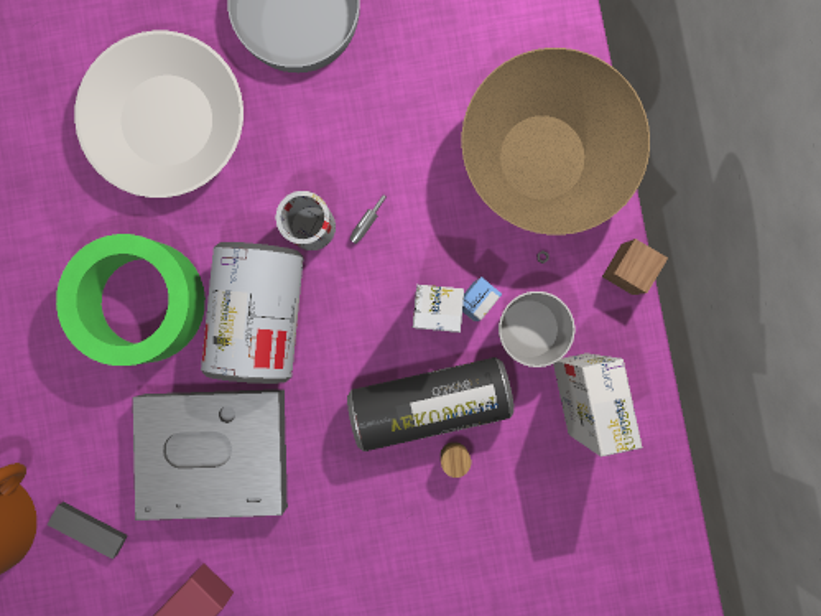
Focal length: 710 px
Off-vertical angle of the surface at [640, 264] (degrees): 90°
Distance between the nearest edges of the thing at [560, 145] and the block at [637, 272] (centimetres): 3 cm
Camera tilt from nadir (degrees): 1°
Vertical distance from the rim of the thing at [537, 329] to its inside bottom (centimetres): 4 cm
